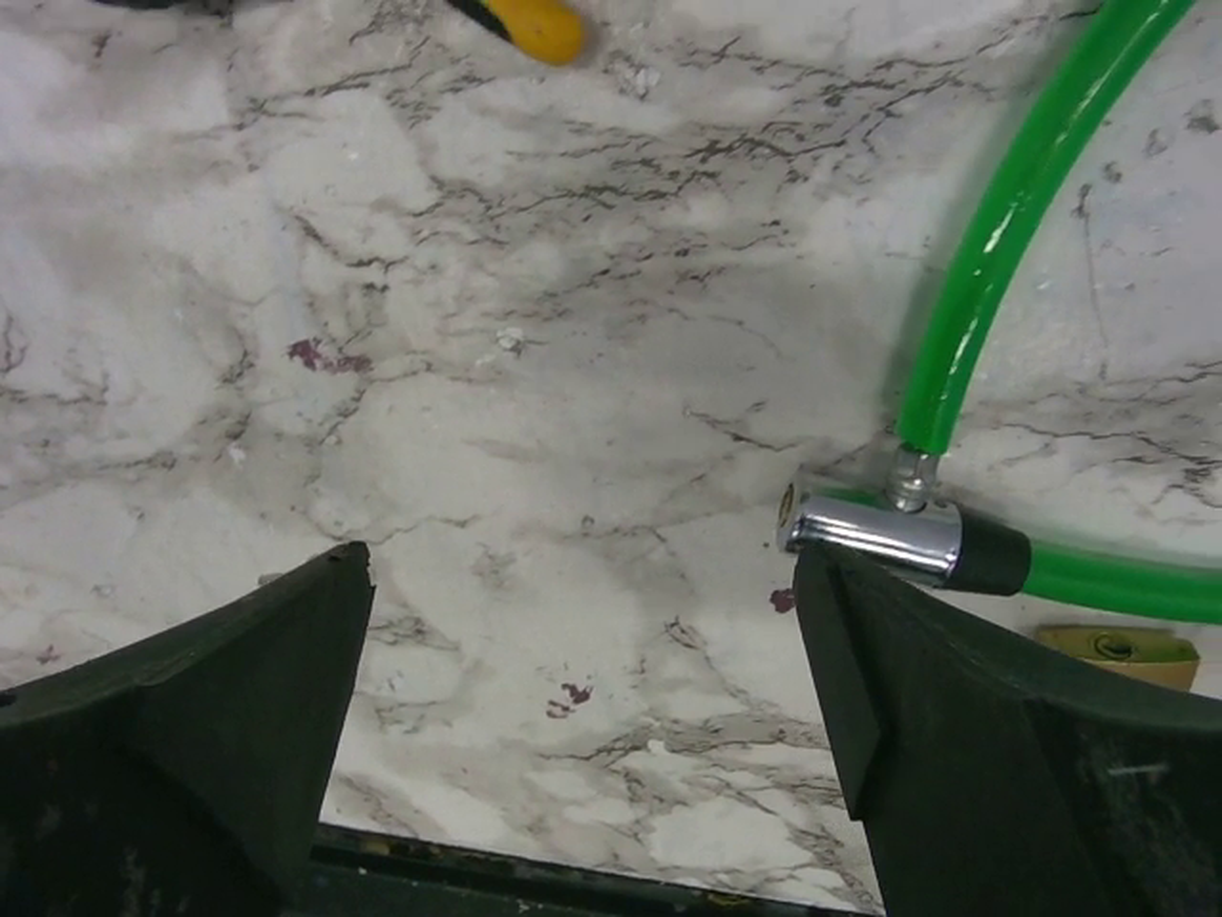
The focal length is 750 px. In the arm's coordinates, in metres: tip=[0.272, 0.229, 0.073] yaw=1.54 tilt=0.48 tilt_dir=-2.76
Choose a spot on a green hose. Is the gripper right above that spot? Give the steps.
Green hose: pixel (1127, 33)
Where the gripper would land: (640, 445)
Offset right in the picture ~ 0.091 m
Offset up in the picture ~ 0.093 m
Picture right, in the arm's axes = (cos(yaw), sin(yaw)) = (cos(1.54), sin(1.54)) = (0.031, 1.000)
Picture up, in the arm's axes = (-sin(yaw), cos(yaw)) = (-1.000, 0.031)
Move = offset right * picture right + offset up * picture up = 0.091 * (0.031, 1.000) + 0.093 * (-1.000, 0.031) = (-0.090, 0.094) m
Goal = tip + move = (0.272, 0.229) + (-0.090, 0.094) = (0.182, 0.323) m
Distance to move = sqrt((-0.090)**2 + 0.094**2) = 0.130 m
Lined up (within 0.02 m)? 0.130 >= 0.02, so no
